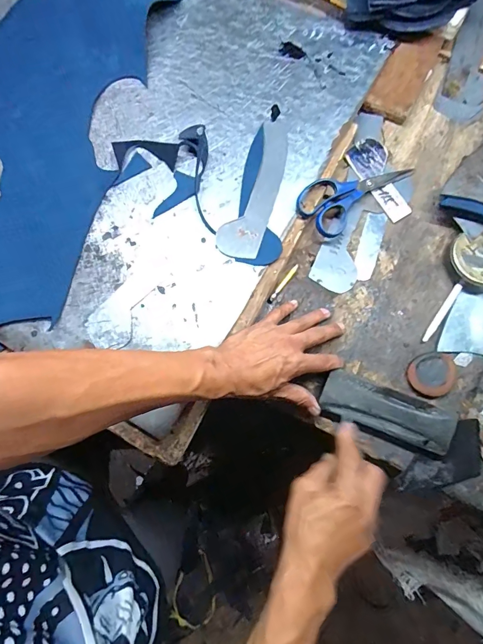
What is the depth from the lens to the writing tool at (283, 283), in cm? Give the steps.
Edge pixels: (298, 264), (268, 303)
Actual size across the view ≈ 6.2 cm
Size in the image = √((298 − 268)² + (303 − 264)²) = 49 px
Focal length ≈ 380 px
Depth = focal length × actual size / size in the image = 380 × 6.2 / 49 = 48.1 cm
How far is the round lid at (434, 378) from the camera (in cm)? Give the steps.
Edge pixels: (405, 375), (457, 375)
Actual size across the view ≈ 6.1 cm
Size in the image = 457 − 405 = 52 px
Depth = focal length × actual size / size in the image = 380 × 6.1 / 52 = 44.6 cm
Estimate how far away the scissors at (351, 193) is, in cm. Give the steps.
Edge pixels: (326, 239), (406, 169)
Actual size across the view ≈ 14.1 cm
Size in the image = √((406 − 326)² + (239 − 169)²) = 106 px
Depth = focal length × actual size / size in the image = 380 × 14.1 / 106 = 50.5 cm
